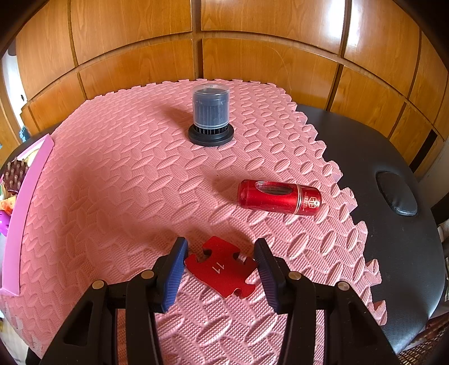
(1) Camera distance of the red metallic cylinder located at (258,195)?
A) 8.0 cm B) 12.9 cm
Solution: B
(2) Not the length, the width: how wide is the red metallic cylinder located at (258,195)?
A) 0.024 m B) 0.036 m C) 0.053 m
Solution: A
